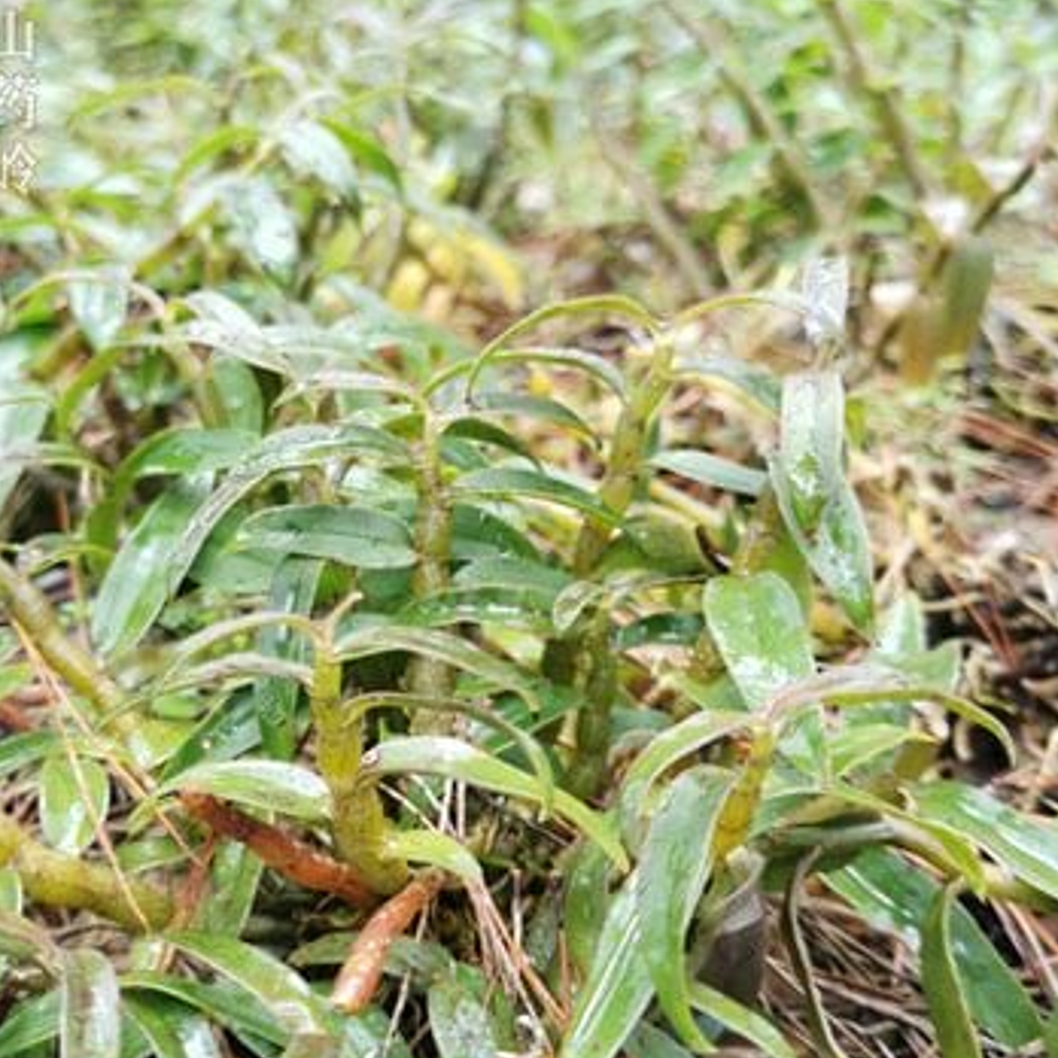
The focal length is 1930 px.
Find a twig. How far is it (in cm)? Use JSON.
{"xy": [281, 849], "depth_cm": 32.1}
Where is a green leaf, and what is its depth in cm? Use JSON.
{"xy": [643, 940], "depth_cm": 29.0}
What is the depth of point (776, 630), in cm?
32.8
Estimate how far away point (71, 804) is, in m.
0.343
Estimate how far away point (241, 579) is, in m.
0.367
